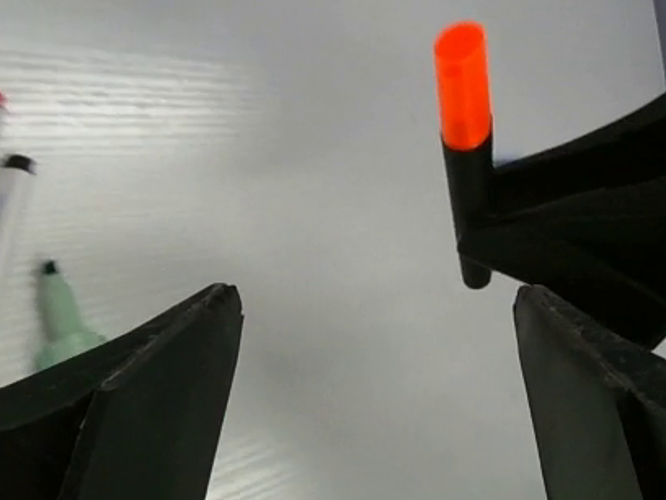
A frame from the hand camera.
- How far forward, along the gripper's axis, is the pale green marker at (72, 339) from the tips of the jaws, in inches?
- Something like 1.9 in.
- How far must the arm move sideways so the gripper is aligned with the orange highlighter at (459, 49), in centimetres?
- Best guess: 2.4 cm to the right.
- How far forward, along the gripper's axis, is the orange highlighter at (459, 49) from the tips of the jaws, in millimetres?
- That'd be 83 mm.
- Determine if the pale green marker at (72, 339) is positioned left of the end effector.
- Yep.
